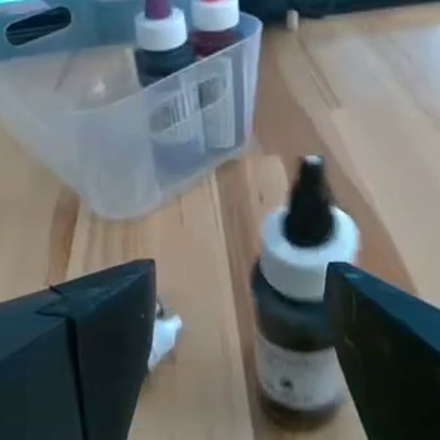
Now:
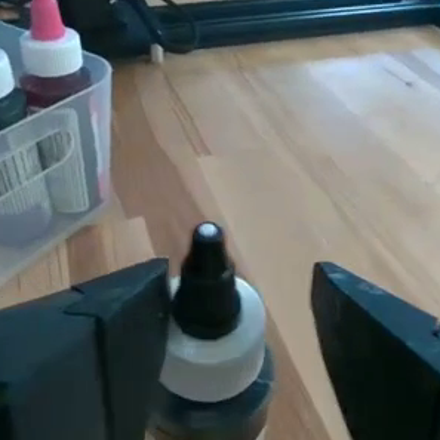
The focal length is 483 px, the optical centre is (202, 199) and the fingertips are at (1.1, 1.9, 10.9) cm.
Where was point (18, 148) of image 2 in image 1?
[186, 88]
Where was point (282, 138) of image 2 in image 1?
[410, 93]
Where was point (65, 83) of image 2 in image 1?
[224, 37]
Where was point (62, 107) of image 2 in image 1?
[222, 55]
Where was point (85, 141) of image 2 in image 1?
[236, 87]
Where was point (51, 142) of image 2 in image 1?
[209, 86]
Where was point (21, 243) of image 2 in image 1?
[180, 168]
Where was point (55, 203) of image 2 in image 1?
[207, 138]
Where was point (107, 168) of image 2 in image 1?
[251, 112]
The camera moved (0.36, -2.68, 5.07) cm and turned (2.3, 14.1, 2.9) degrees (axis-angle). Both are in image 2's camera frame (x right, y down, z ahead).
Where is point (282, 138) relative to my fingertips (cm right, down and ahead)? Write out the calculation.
Match in image 1: (410, 93)
Lens distortion: small
With the camera's turn undone = (410, 93) rotated by (-2.3, -14.1, -2.9) degrees = (275, 113)
Parallax in y = 113 - 138 = -25 px
Pixels from centre = 113 - 199 = -86 px
Depth = (focal length * move down - pixels from centre * move ahead) / parallax = (483 * (-2.68) - (-86) * 5.07) / (-25) = (-1294.44 - (-436.02)) / (-25) = -858.42 / (-25) = 34.3 cm
Right of the camera = (x - centre x) * depth / focal length = (282 - 202) * 34.3 / 483 = 5.7 cm
Down from the camera = (y - centre y) * depth / focal length = (138 - 199) * 34.3 / 483 = -4.3 cm
From the fingertips = (right, down, depth) - fingertips = (5.7, -4.3, 34.3) - (1.1, 1.9, 10.9) = (4.6, -6.2, 23.4) cm
Between the fingers? no
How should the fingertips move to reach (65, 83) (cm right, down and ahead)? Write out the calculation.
Match in image 1: (224, 37)
Lens distortion: small
With the camera's turn undone = (224, 37) rotated by (-2.3, -14.1, -2.9) degrees = (96, 57)
Parallax in x = 96 - 65 = 31 px
Pixels from centre = 96 - 202 = -106 px
Depth = (focal length * move right - pixels from centre * move ahead) / parallax = (483 * 0.36 - (-106) * 5.07) / 31 = (173.88 - (-537.42)) / 31 = 711.3 / 31 = 22.9 cm
Right of the camera = (x - centre x) * depth / focal length = (65 - 202) * 22.9 / 483 = -6.5 cm
Down from the camera = (y - centre y) * depth / focal length = (83 - 199) * 22.9 / 483 = -5.5 cm
From the fingertips = (right, down, depth) - fingertips = (-6.5, -5.5, 22.9) - (1.1, 1.9, 10.9) = (-7.6, -7.4, 12.0) cm
Between the fingers? no
